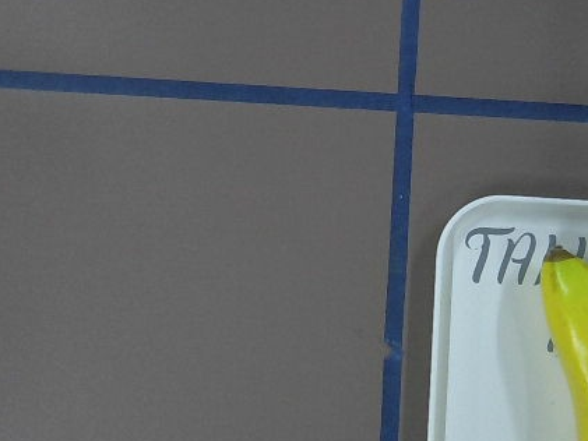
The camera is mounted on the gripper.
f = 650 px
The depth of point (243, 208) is 359 millimetres.
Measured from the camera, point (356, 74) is 356 millimetres away.
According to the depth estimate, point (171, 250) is 361 millimetres from the camera.
